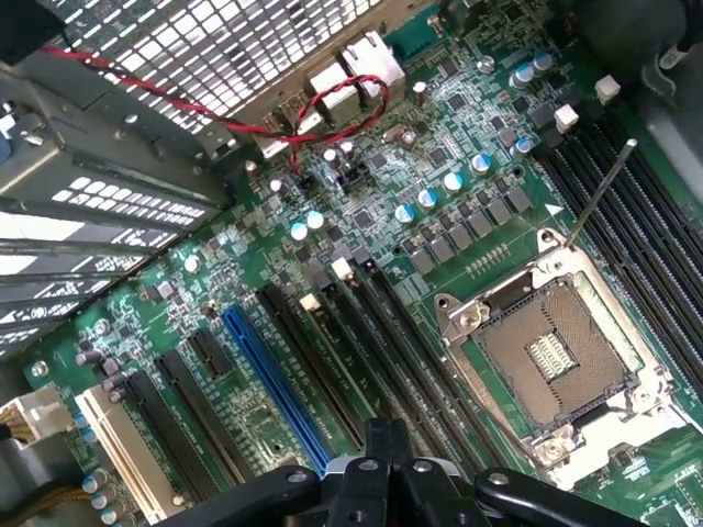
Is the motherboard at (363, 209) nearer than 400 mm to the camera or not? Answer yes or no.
Yes

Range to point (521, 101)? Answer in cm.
20.0

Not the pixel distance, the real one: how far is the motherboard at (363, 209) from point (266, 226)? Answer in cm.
4.9

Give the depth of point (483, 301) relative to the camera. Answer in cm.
20.3

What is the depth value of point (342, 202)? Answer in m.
0.210

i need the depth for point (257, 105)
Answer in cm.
18.3

